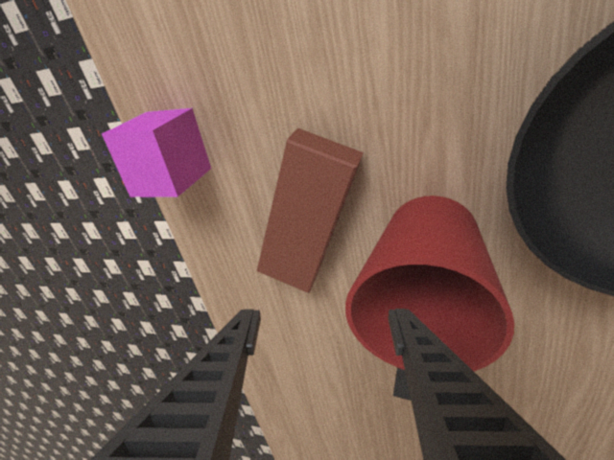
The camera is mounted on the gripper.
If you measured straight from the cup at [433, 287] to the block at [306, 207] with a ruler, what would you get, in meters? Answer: 0.09 meters
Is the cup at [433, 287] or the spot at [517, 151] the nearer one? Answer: the spot at [517, 151]
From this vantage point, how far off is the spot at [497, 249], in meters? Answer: 0.24 meters
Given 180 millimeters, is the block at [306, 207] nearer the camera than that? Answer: no
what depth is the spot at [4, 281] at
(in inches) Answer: 69 inches
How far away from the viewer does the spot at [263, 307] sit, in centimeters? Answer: 34 centimeters
